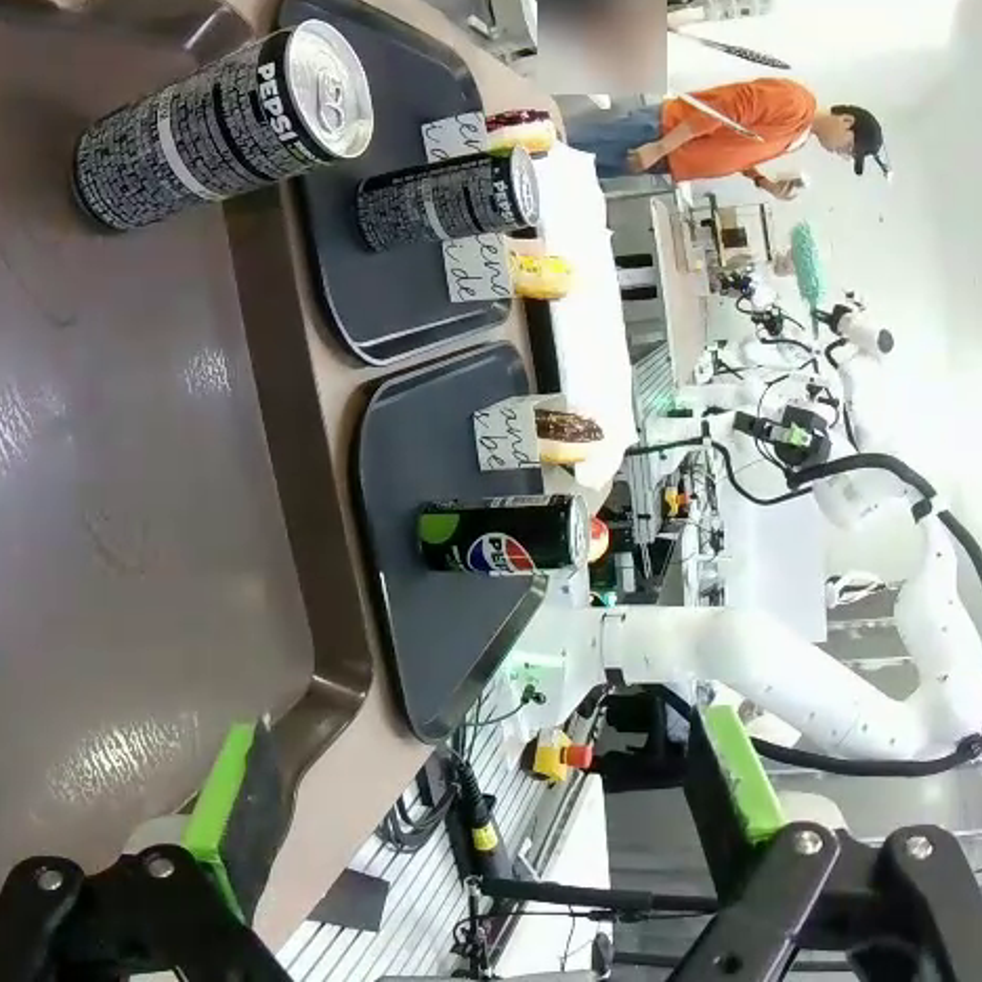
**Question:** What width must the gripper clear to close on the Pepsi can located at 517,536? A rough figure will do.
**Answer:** I'd say 5 cm.

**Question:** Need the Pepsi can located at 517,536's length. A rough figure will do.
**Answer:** 12 cm, roughly.

